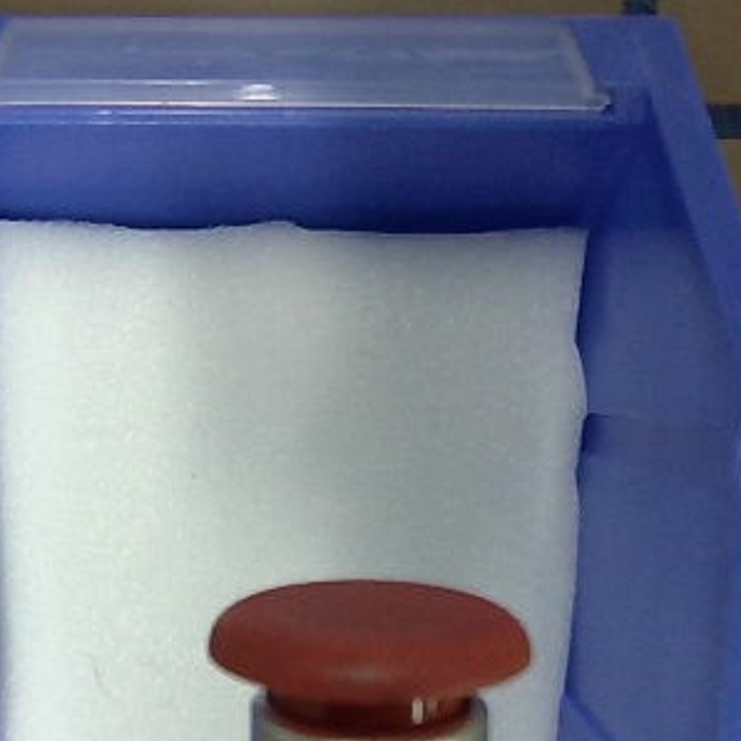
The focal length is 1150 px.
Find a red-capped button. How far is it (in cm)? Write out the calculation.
Pixel: (329, 645)
Edges: (212, 638), (527, 661)
Size in the image = sqrt((527 - 212)^2 + (661 - 638)^2) = 316 px
True size ≈ 3.8 cm
Depth = focal length * true size / size in the image = 1150 * 3.8 / 316 = 13.8 cm
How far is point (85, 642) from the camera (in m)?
0.339
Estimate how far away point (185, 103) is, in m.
0.280
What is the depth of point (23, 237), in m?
0.321
